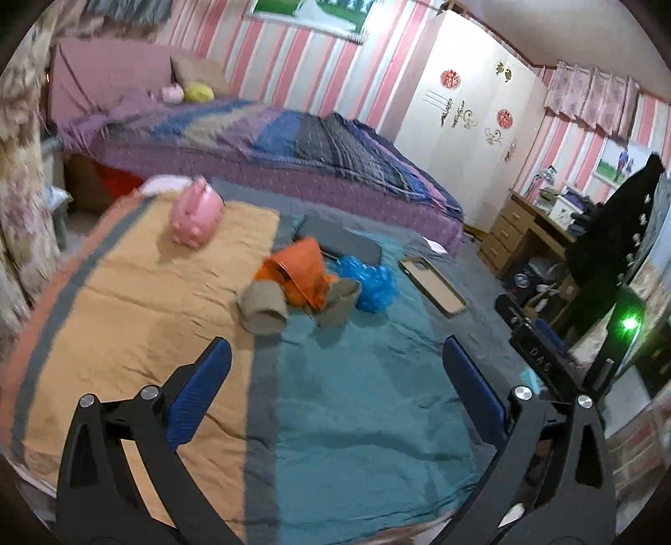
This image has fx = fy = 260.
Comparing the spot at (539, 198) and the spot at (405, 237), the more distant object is the spot at (539, 198).
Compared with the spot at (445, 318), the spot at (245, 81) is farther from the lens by 1.708 m.
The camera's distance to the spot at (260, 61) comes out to 1.982 m.
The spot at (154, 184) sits 0.419 m from the camera.
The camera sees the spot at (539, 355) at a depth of 0.134 m.
